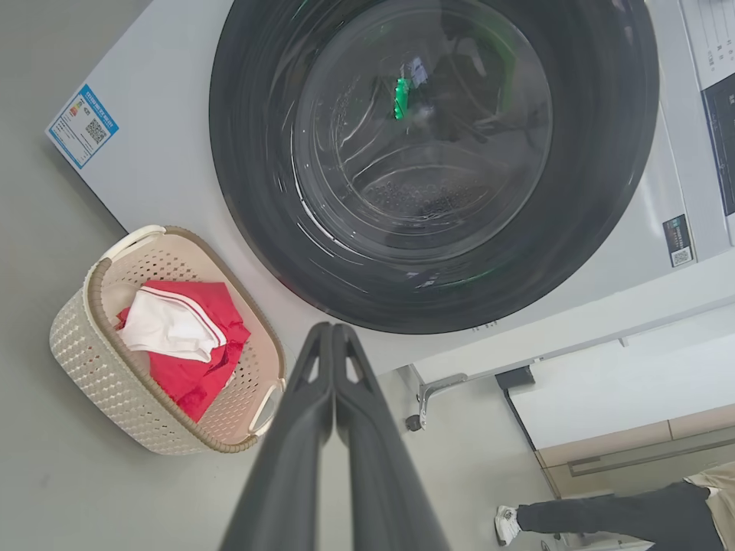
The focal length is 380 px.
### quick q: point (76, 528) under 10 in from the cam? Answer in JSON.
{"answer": false}

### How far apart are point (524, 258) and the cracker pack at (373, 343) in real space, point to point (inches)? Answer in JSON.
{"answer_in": null}

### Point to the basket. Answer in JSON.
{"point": [112, 383]}

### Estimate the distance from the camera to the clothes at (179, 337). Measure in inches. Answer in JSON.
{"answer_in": 18.2}

